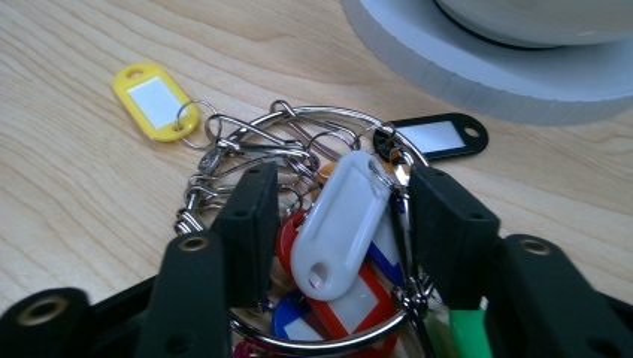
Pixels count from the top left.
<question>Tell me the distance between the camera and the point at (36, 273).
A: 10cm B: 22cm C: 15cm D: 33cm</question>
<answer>A</answer>
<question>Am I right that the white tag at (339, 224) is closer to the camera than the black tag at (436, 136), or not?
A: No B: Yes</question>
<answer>B</answer>
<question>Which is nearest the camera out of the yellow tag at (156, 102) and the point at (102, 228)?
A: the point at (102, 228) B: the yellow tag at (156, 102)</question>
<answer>A</answer>
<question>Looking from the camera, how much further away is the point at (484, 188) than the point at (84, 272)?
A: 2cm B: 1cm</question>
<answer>A</answer>
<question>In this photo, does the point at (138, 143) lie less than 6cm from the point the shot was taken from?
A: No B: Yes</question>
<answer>A</answer>
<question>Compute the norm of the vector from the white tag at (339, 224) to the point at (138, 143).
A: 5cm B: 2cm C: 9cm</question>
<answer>C</answer>
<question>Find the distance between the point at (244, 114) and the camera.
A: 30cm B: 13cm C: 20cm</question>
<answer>B</answer>
